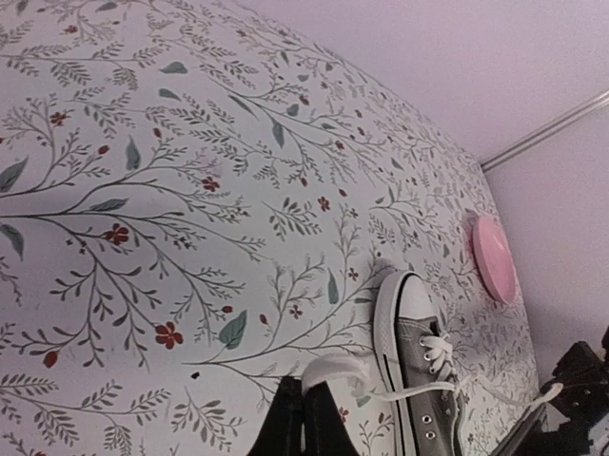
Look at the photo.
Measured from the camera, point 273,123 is 34.2 cm away.
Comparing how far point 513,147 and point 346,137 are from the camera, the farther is point 513,147.
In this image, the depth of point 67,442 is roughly 12.3 cm.
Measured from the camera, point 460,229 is 56.3 cm away.
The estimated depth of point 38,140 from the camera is 17.6 cm.
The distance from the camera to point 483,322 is 49.6 cm.
